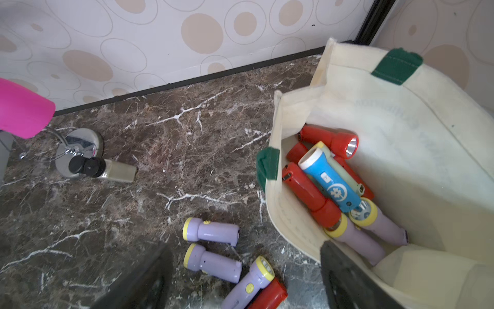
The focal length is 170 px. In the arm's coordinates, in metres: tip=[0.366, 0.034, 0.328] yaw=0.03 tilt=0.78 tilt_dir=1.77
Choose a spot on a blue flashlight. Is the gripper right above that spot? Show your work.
Blue flashlight: at (312, 163)
Going straight down, the gripper lands at: (270, 221)
Gap right in the image ≈ 0.082 m
Gap up in the image ≈ 0.095 m
Image right, in the arm's axes = (cos(yaw), sin(yaw)) = (cos(0.03), sin(0.03)) = (1.000, 0.030)
Image up, in the arm's axes = (-sin(yaw), cos(yaw)) = (-0.030, 1.000)
Move = gap right × image right + gap up × image up = 0.082 × (1.000, 0.030) + 0.095 × (-0.030, 1.000) = (0.079, 0.097) m
Goal = tip + move = (0.366, 0.034) + (0.079, 0.097) = (0.445, 0.131) m
Distance to move = √(0.079² + 0.097²) = 0.125 m
Lined up (within 0.02 m)? 0.125 ≥ 0.02, so no
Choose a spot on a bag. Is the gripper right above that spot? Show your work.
Bag: at (422, 161)
Going straight down, the gripper lands at: (270, 221)
Gap right in the image ≈ 0.224 m
Gap up in the image ≈ 0.083 m
Image right, in the arm's axes = (cos(yaw), sin(yaw)) = (cos(0.03), sin(0.03)) = (1.000, 0.030)
Image up, in the arm's axes = (-sin(yaw), cos(yaw)) = (-0.030, 1.000)
Move = gap right × image right + gap up × image up = 0.224 × (1.000, 0.030) + 0.083 × (-0.030, 1.000) = (0.222, 0.090) m
Goal = tip + move = (0.366, 0.034) + (0.222, 0.090) = (0.588, 0.124) m
Distance to move = √(0.222² + 0.090²) = 0.240 m
Lined up (within 0.02 m)? 0.240 ≥ 0.02, so no
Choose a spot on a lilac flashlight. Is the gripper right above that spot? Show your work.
Lilac flashlight: at (198, 230)
Going straight down, the gripper lands at: (270, 221)
Gap right in the image ≈ -0.156 m
Gap up in the image ≈ -0.016 m
Image right, in the arm's axes = (cos(yaw), sin(yaw)) = (cos(0.03), sin(0.03)) = (1.000, 0.030)
Image up, in the arm's axes = (-sin(yaw), cos(yaw)) = (-0.030, 1.000)
Move = gap right × image right + gap up × image up = -0.156 × (1.000, 0.030) + (-0.016) × (-0.030, 1.000) = (-0.156, -0.021) m
Goal = tip + move = (0.366, 0.034) + (-0.156, -0.021) = (0.210, 0.013) m
Distance to move = √((-0.156)² + (-0.021)²) = 0.157 m
Lined up (within 0.02 m)? 0.157 ≥ 0.02, so no
